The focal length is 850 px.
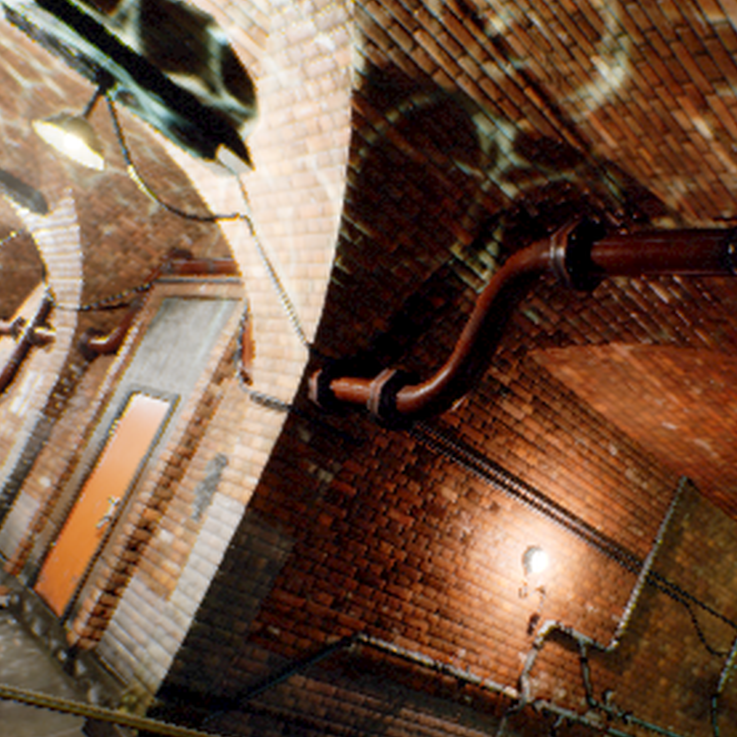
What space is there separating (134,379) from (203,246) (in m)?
1.63

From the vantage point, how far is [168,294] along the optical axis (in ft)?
29.9

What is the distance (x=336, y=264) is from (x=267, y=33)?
1316mm

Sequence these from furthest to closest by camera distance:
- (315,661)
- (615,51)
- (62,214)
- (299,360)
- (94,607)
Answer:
(62,214), (94,607), (315,661), (299,360), (615,51)

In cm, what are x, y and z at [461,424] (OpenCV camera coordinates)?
(80, 49, 704)

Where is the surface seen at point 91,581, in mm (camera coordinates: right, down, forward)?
(-2324, 1861, 7416)

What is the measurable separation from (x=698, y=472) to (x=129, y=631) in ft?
18.6

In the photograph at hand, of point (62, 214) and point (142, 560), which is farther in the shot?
point (62, 214)

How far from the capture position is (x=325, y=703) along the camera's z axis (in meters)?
6.50

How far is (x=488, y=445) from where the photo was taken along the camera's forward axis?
721 cm

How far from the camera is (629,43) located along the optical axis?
12.5 feet

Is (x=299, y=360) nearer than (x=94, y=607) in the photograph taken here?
Yes

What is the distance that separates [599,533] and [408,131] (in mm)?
4771

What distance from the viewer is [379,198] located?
5.27 metres

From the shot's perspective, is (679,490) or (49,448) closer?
(679,490)

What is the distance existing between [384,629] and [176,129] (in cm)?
396

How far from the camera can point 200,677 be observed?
5.72m

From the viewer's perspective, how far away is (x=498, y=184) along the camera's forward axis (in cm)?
513

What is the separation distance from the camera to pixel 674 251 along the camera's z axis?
4010 millimetres

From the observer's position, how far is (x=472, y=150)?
4954mm

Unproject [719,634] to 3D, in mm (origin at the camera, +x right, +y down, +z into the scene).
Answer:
(4206, 3182, 9423)

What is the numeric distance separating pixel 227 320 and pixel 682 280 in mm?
4092

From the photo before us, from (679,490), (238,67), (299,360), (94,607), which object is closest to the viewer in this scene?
(238,67)
